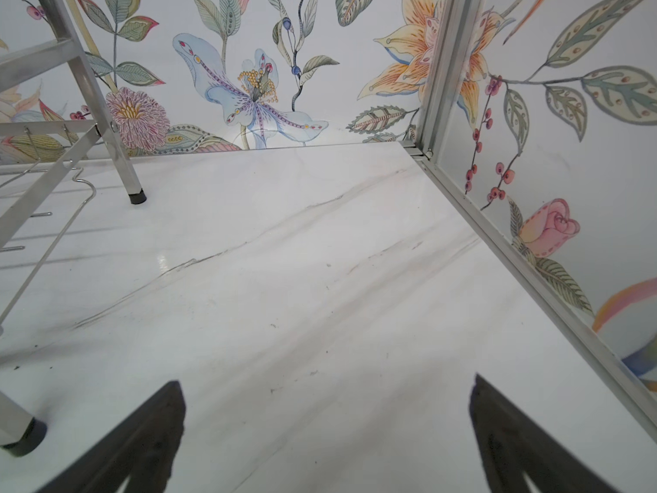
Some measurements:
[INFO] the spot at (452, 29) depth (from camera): 399 mm
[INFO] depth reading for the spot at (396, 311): 237 mm
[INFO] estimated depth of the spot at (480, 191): 417 mm
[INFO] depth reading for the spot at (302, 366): 203 mm
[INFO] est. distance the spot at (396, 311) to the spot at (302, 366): 84 mm
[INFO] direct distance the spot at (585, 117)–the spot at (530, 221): 112 mm
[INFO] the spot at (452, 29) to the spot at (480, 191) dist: 217 mm
